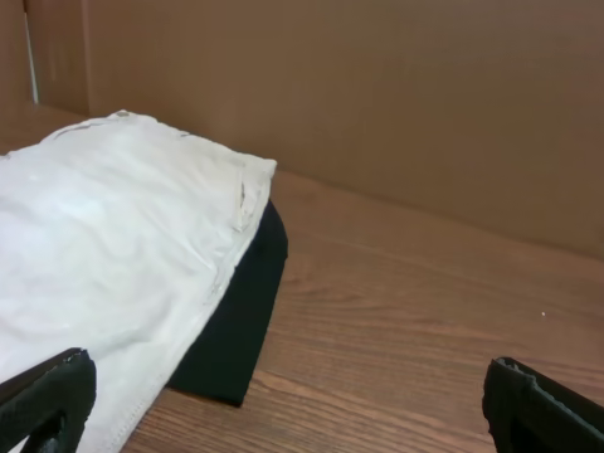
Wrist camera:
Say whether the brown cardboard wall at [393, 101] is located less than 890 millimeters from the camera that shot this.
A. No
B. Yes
B. Yes
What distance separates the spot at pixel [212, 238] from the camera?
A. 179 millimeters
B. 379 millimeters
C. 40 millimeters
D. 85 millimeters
B. 379 millimeters
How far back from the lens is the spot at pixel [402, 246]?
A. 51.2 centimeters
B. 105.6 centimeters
A. 51.2 centimeters
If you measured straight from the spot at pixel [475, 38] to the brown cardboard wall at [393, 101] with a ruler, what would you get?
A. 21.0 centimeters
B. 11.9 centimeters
B. 11.9 centimeters
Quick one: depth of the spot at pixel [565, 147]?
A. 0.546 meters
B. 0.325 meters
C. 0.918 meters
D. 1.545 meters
A. 0.546 meters
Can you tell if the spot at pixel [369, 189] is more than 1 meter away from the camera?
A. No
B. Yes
A. No
